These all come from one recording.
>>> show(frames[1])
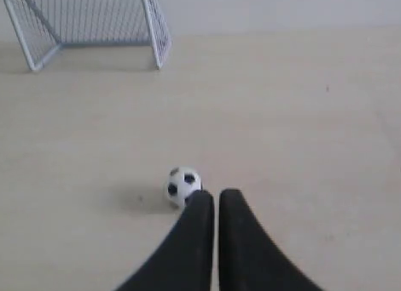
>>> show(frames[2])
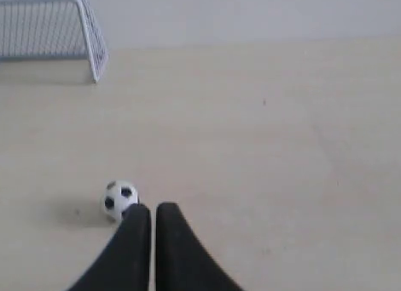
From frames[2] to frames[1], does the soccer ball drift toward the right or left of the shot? right
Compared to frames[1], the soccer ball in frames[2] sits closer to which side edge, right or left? left
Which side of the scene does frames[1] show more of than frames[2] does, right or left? left
